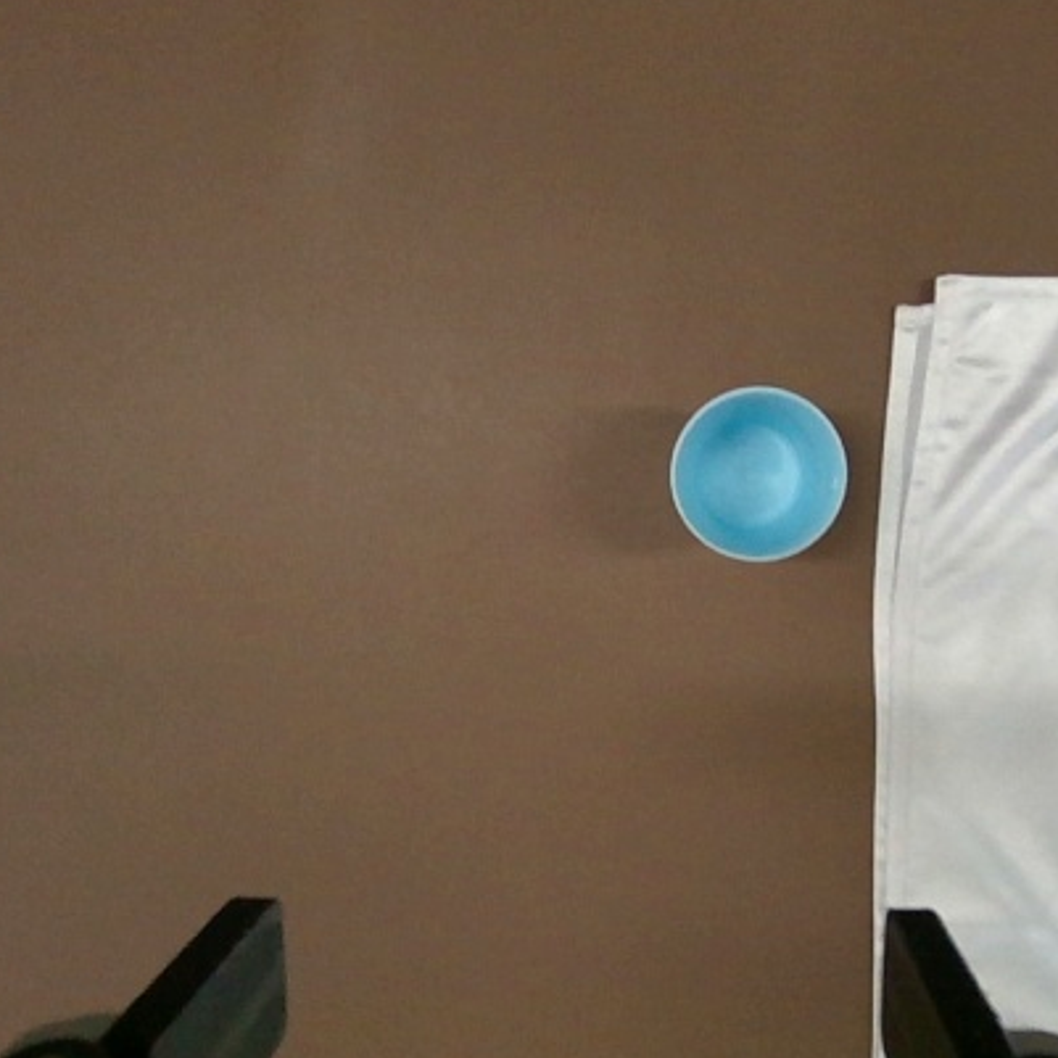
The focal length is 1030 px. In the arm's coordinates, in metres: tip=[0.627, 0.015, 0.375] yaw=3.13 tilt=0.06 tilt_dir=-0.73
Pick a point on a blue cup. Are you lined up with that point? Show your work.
Blue cup: pixel (761, 457)
Going straight down, the gripper lands at: (665, 651)
Error right in the image: about 0.052 m
Error up in the image: about 0.101 m
Image right, in the arm's axes = (cos(yaw), sin(yaw)) = (cos(3.13), sin(3.13)) = (-1.000, 0.012)
Image up, in the arm's axes = (-sin(yaw), cos(yaw)) = (-0.012, -1.000)
Move = error right * image right + error up * image up = 0.052 * (-1.000, 0.012) + 0.101 * (-0.012, -1.000) = (-0.053, -0.100) m
Goal = tip + move = (0.627, 0.015) + (-0.053, -0.100) = (0.574, -0.085) m
Distance to move = sqrt((-0.053)^2 + (-0.100)^2) = 0.113 m
Lined up (within 0.02 m)? 0.113 >= 0.02, so no
